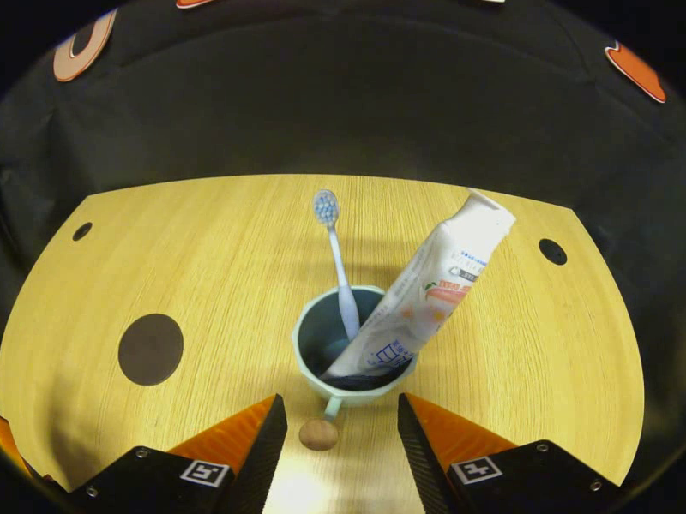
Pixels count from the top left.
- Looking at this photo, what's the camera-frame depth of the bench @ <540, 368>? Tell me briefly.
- 19.9 centimetres from the camera.
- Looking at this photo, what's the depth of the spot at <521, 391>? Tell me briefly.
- 18.6 centimetres from the camera.
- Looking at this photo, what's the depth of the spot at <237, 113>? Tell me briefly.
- 30.2 centimetres from the camera.
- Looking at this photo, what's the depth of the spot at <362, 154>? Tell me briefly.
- 36.0 centimetres from the camera.
